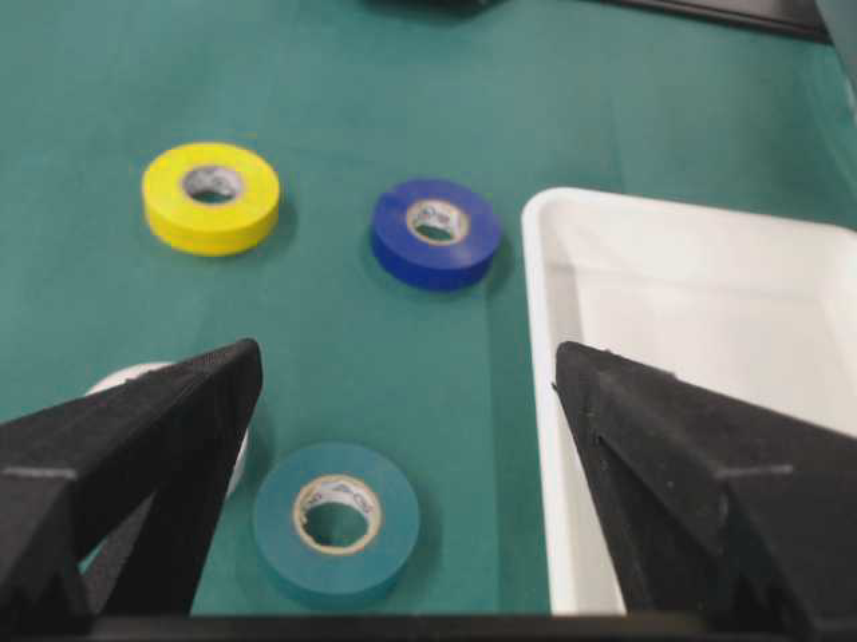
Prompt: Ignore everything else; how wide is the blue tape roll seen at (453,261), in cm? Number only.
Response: 7.3

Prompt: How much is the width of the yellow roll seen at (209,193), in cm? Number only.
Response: 7.2

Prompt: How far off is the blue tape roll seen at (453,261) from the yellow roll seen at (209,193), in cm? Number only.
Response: 14.6

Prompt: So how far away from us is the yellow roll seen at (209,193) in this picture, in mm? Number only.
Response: 496

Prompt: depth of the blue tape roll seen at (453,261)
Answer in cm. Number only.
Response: 47.3

